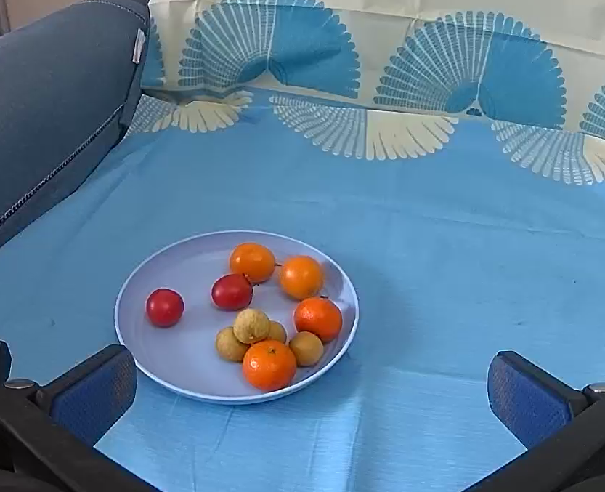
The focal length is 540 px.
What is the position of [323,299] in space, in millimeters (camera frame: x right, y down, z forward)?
(18, 45, 457)

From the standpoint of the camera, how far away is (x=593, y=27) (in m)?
0.63

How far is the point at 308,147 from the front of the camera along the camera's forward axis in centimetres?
67.3

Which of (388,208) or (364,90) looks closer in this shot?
(388,208)

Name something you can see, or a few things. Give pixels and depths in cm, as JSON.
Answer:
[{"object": "plate", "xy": [168, 364], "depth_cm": 40.1}]

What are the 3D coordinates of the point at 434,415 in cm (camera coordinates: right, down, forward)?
(9.4, 12.2, 37.1)

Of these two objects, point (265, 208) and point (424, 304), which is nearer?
point (424, 304)

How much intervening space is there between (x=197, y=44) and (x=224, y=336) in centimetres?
48.4

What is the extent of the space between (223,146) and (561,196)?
0.42 metres

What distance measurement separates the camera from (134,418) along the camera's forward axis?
36.3cm

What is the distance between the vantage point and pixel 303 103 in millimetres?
738

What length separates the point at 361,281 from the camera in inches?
19.16

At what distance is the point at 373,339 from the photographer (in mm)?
429

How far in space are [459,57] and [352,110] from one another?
0.539 ft

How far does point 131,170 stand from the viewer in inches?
24.44

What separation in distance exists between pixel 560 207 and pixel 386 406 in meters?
0.35

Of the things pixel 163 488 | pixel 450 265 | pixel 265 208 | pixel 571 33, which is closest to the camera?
pixel 163 488

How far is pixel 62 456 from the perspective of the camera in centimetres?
6.9
